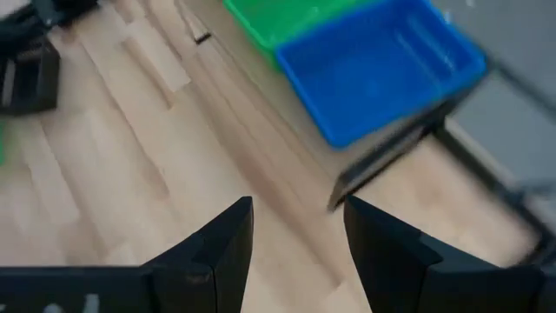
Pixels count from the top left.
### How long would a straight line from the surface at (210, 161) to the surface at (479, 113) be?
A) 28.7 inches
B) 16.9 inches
B)

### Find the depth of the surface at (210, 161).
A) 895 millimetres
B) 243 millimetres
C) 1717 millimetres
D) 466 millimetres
D)

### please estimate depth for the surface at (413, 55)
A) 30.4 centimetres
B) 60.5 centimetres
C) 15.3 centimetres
A)

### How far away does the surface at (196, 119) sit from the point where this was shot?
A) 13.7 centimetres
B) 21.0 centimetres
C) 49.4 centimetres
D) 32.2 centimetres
C)

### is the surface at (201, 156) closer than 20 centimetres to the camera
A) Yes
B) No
B)

